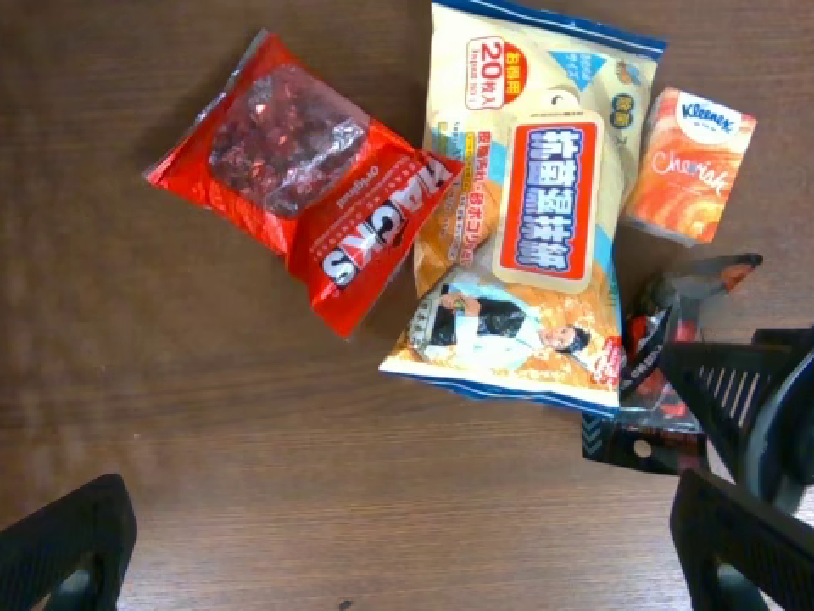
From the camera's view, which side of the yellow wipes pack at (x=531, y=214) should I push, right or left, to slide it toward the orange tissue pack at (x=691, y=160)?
left
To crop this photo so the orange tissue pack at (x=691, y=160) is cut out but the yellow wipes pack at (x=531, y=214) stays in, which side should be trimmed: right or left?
right
